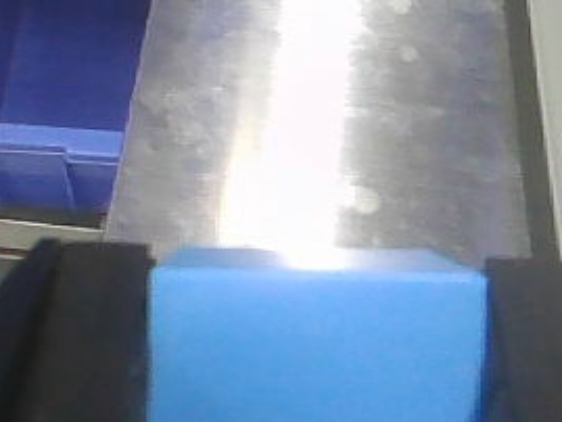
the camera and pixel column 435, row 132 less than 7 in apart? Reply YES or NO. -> NO
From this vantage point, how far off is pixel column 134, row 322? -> That's 0.10 m.
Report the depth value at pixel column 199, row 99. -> About 0.33 m.
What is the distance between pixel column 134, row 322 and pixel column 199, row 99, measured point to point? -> Roughly 0.23 m in a straight line.
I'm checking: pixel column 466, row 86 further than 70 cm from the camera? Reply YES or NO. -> NO
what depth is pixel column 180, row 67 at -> It's about 0.33 m away.
